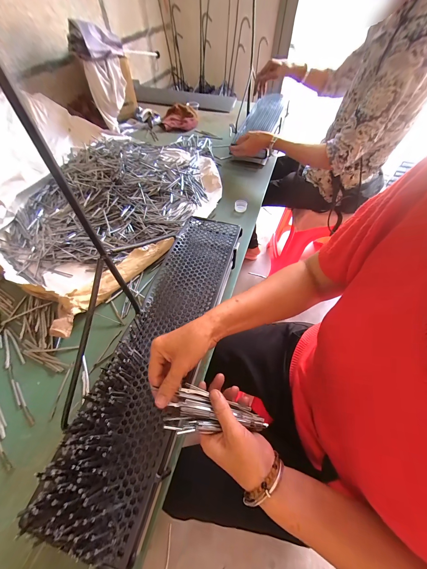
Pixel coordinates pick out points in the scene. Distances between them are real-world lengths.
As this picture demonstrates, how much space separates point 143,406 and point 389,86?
0.907m

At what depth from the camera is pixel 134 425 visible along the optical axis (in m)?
0.321

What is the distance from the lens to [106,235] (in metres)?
0.655

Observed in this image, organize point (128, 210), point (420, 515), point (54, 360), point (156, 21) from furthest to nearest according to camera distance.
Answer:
point (156, 21), point (128, 210), point (54, 360), point (420, 515)

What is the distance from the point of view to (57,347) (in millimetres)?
471

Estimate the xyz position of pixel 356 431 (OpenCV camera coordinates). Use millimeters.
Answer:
(163, 167, 252)

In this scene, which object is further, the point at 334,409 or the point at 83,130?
the point at 83,130

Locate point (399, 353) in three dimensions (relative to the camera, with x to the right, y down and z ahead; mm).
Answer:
(183, 68, 218)

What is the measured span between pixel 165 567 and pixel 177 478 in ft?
1.841

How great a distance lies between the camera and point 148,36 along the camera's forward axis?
158.0 cm

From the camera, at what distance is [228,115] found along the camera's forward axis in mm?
1180

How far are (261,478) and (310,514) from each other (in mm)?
59

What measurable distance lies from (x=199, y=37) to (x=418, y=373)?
2427 millimetres

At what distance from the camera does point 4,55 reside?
0.839 m

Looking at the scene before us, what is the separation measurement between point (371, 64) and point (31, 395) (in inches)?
49.11

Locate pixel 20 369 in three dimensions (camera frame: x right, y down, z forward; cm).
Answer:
(-39.0, 17.3, 44.9)

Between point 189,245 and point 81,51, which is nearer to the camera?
point 189,245

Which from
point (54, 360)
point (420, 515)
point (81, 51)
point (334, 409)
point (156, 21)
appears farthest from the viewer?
point (156, 21)

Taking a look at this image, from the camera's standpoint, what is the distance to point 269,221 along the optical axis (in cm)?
170.7

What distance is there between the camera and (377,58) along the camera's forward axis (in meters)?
0.673

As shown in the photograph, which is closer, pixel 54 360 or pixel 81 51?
pixel 54 360

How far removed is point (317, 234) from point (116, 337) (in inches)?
36.73

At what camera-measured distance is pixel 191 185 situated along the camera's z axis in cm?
80.0
